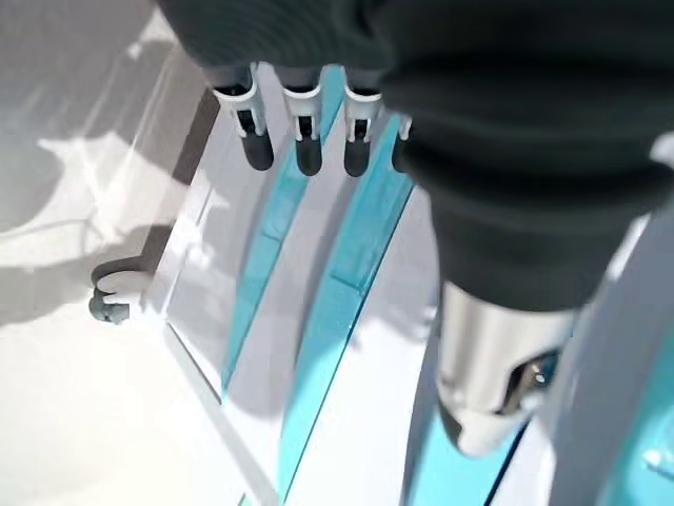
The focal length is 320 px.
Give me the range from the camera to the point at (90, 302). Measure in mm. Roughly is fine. 481 mm
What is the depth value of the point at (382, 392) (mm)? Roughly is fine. 160 mm
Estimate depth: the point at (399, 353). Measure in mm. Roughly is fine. 159 mm
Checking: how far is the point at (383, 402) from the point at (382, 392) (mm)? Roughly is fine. 5 mm
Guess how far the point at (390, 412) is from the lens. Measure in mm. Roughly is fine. 160 mm
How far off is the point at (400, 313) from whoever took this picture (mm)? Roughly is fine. 162 mm
